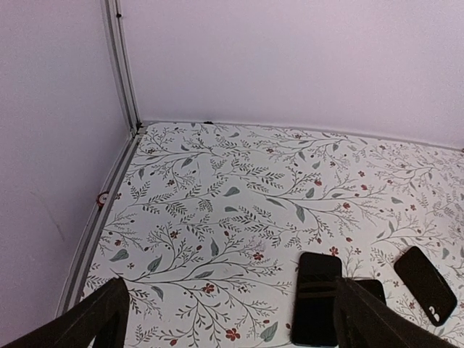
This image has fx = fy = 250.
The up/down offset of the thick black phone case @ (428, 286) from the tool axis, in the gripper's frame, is 8.8 inches down.
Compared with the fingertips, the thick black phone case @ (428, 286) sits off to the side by 13.5 inches to the right.
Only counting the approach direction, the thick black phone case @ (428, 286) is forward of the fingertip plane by 4.9 inches.
